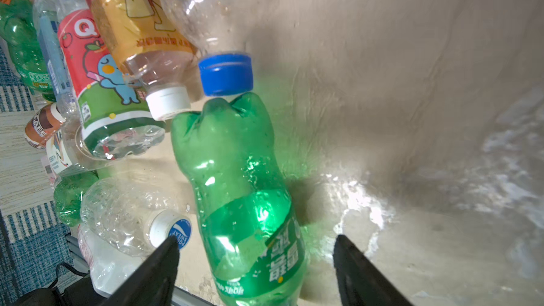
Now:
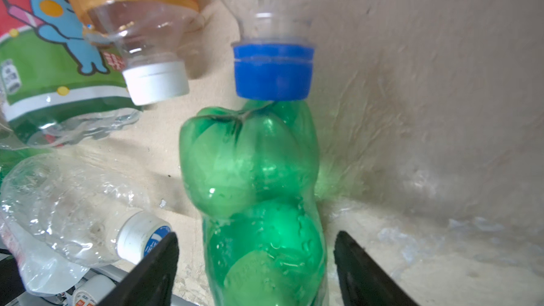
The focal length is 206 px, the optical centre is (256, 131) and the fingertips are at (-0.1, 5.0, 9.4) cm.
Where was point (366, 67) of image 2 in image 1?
[303, 63]
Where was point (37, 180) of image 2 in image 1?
[102, 194]
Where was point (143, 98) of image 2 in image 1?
[158, 113]
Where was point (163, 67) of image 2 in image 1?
[170, 90]
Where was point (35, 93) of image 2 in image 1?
[97, 118]
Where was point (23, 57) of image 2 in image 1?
[92, 99]
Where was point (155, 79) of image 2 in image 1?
[165, 98]
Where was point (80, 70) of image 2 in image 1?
[122, 102]
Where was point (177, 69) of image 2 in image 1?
[180, 91]
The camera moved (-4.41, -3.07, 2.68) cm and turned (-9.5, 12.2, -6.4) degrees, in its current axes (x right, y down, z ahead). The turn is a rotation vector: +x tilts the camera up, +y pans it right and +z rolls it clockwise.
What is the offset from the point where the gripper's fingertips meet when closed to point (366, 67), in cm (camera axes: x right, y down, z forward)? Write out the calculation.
In image 1: (303, 63)
Lens distortion: small
With the camera's turn undone = (303, 63) rotated by (9.5, -12.2, 6.4) degrees = (269, 29)
Disparity in x = 269 - 366 = -97 px
Pixels from centre = 269 - 256 = 13 px
Depth = (focal length * move right - pixels from centre * move ahead) / disparity = (206 * (-4.41) - 13 * 2.68) / (-97) = (-908.46 - 34.84) / (-97) = -943.3 / (-97) = 9.7 cm
Right of the camera: about 5.2 cm
Down from the camera: about -2.8 cm
From the fingertips = (right, down, depth) - fingertips = (5.2, -2.8, 9.7) - (-0.1, 5.0, 9.4) = (5.3, -7.8, 0.3) cm
Would closing now pinch that exact spot? no
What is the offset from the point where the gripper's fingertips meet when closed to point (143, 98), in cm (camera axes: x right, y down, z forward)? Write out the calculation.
In image 1: (158, 113)
Lens distortion: small
With the camera's turn undone = (158, 113) rotated by (9.5, -12.2, 6.4) degrees = (97, 57)
Disparity in x = 97 - 143 = -46 px
Pixels from centre = 97 - 256 = -159 px
Depth = (focal length * move right - pixels from centre * move ahead) / disparity = (206 * (-4.41) - (-159) * 2.68) / (-46) = (-908.46 - (-426.12)) / (-46) = -482.34 / (-46) = 10.5 cm
Right of the camera = (x - centre x) * depth / focal length = (143 - 256) * 10.5 / 206 = -5.8 cm
Down from the camera = (y - centre y) * depth / focal length = (98 - 131) * 10.5 / 206 = -1.7 cm
From the fingertips = (right, down, depth) - fingertips = (-5.8, -1.7, 10.5) - (-0.1, 5.0, 9.4) = (-5.7, -6.7, 1.1) cm
Would closing now pinch that exact spot? no
